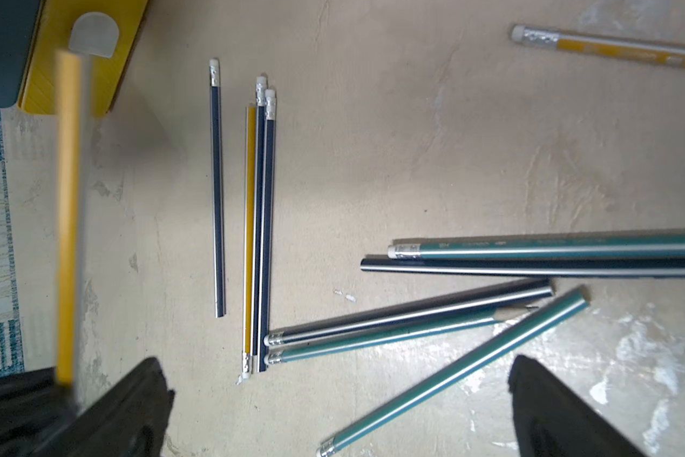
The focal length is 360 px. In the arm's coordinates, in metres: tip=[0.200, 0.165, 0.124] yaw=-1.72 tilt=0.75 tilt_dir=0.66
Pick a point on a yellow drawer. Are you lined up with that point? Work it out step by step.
Yellow drawer: at (94, 6)
Where the gripper would land if lowered straight down: (461, 285)
Gap right in the image ≈ -0.285 m
Gap up in the image ≈ 0.186 m
Image right, in the arm's axes = (cos(yaw), sin(yaw)) = (cos(-1.72), sin(-1.72)) = (-0.149, -0.989)
Image up, in the arm's axes = (-sin(yaw), cos(yaw)) = (0.989, -0.149)
Move = gap right × image right + gap up × image up = -0.285 × (-0.149, -0.989) + 0.186 × (0.989, -0.149) = (0.226, 0.254) m
Target = tip + move = (0.200, 0.165) + (0.226, 0.254) = (0.426, 0.419) m
Distance to move = √(0.226² + 0.254²) = 0.340 m
Lined up (within 0.02 m)? 0.340 ≥ 0.02, so no
